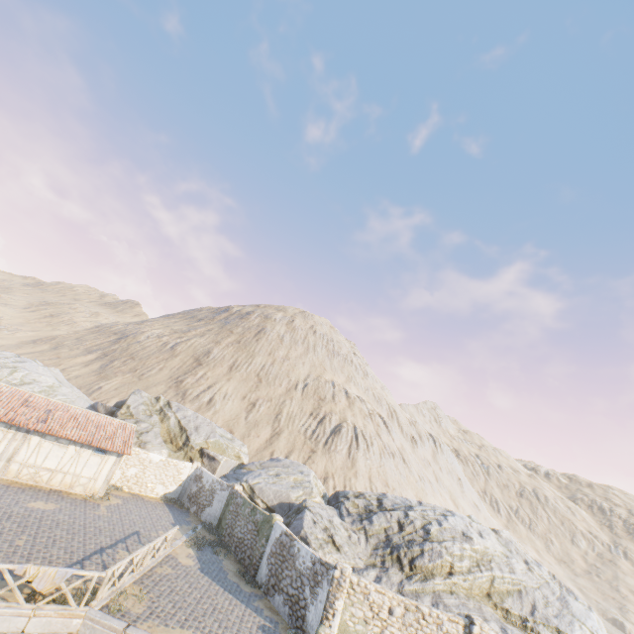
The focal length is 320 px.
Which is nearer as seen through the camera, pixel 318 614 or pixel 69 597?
pixel 69 597

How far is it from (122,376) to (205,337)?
22149mm

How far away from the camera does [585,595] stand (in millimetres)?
69812

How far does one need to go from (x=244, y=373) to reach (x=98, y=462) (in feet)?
146

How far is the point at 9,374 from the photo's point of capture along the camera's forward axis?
29.0 meters

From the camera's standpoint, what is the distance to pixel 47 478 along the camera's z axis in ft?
64.6

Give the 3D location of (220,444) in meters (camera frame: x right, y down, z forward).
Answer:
(-9.77, 12.88, 32.06)

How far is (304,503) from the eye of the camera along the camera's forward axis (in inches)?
891

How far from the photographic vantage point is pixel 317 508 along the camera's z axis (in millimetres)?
22078

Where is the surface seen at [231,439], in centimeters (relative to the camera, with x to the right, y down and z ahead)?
(-921, 1315, 3406)

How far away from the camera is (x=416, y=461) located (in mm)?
65625

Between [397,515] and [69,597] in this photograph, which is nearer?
[69,597]

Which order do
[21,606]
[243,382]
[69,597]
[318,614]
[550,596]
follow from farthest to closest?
[243,382] → [550,596] → [318,614] → [69,597] → [21,606]

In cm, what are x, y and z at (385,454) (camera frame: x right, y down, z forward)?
(1226, 2444, 5647)

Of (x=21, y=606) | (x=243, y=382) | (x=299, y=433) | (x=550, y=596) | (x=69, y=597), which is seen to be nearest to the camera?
(x=21, y=606)

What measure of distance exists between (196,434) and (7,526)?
699 inches

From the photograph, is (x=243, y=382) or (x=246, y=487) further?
(x=243, y=382)

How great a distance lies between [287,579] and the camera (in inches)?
619

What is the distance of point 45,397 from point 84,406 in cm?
1555

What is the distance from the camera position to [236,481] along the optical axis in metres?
25.9

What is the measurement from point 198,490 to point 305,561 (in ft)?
46.5

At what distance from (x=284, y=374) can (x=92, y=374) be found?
35730mm

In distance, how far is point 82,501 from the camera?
770 inches
